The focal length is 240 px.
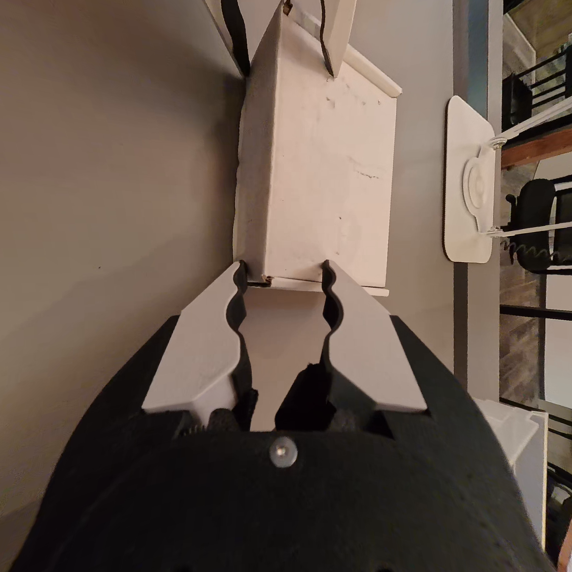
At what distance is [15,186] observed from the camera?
113 millimetres

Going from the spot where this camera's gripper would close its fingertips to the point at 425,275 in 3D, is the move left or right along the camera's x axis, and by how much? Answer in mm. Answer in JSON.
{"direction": "right", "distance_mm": 180}

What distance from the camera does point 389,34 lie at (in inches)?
10.04

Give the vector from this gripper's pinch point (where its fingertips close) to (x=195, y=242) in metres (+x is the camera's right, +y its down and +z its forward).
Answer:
(-0.060, -0.014, 0.006)

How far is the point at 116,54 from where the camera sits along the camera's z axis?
13.2 centimetres

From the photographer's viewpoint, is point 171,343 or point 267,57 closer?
point 171,343

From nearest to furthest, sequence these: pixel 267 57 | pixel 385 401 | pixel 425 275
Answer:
1. pixel 385 401
2. pixel 267 57
3. pixel 425 275

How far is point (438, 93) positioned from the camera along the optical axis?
31.2cm

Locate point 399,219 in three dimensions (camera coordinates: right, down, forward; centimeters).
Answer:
(13.1, -7.7, 27.7)

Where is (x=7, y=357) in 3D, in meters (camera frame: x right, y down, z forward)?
(-0.133, 0.034, 0.114)

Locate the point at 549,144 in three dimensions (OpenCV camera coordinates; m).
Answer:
(1.970, -1.061, 1.794)

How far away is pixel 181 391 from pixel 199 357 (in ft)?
0.04

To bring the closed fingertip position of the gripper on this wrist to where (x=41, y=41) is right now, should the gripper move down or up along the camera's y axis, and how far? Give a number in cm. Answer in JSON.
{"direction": "up", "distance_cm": 10.4}

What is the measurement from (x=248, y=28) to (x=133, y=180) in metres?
0.14

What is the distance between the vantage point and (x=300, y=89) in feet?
0.45

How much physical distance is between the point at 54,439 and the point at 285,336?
146 mm

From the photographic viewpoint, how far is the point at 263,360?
189 mm

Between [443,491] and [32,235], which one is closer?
[443,491]

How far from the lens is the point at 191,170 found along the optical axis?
0.15m

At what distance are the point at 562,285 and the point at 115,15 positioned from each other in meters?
4.75

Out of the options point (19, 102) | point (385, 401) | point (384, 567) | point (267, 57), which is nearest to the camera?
point (384, 567)

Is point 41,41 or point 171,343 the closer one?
point 171,343

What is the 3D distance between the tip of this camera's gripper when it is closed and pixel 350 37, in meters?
0.24

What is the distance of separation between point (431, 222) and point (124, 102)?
0.34m

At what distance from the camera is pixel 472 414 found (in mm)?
60

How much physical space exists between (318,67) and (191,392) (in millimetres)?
183

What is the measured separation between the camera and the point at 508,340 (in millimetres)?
2734
